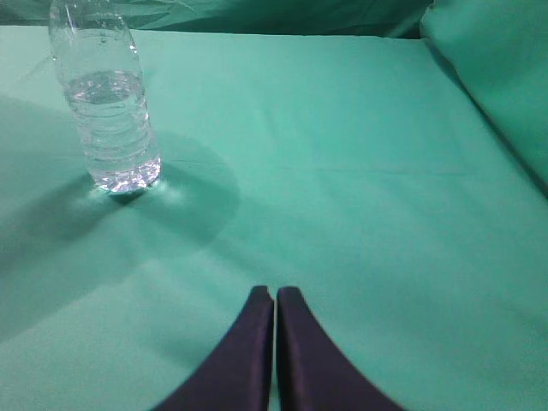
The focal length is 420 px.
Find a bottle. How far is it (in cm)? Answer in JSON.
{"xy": [96, 59], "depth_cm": 27.7}
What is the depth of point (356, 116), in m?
0.453
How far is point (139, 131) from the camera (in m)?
0.322
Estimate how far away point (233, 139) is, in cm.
41.8
